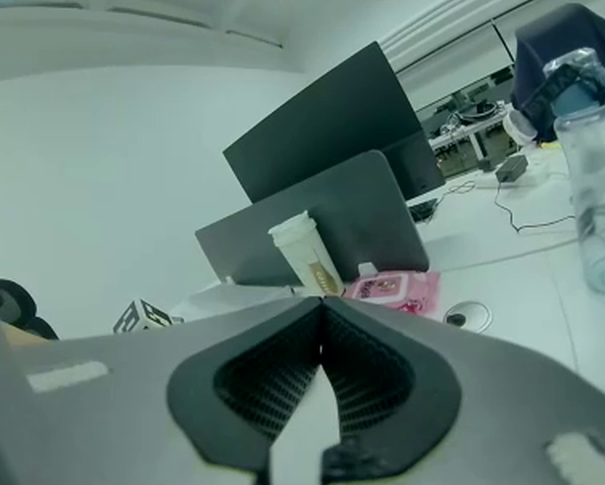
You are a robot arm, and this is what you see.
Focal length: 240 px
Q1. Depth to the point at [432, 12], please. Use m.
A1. Around 1.645 meters.

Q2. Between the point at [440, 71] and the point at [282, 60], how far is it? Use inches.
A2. It comes to 90.2 inches.

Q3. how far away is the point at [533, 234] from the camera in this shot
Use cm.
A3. The point at [533, 234] sits about 32.2 centimeters away.

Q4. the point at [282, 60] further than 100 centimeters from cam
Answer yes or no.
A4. yes

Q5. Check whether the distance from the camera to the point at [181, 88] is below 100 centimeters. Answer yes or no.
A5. no

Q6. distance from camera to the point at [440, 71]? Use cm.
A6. It's about 232.9 centimeters away.

